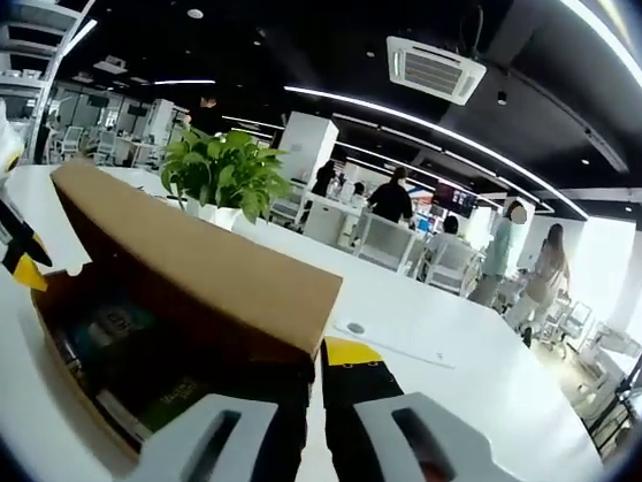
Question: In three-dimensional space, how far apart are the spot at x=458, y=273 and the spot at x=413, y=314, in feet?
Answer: 7

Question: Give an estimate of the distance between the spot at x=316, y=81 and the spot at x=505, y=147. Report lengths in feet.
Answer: 11

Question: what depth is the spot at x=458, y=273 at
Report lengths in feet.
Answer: 8

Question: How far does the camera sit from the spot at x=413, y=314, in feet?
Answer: 2

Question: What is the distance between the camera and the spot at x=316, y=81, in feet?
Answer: 11

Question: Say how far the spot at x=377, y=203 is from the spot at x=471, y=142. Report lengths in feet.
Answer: 8

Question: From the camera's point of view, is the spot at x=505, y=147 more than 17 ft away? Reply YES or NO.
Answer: NO.

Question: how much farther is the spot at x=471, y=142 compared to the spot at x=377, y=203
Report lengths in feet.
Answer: 2

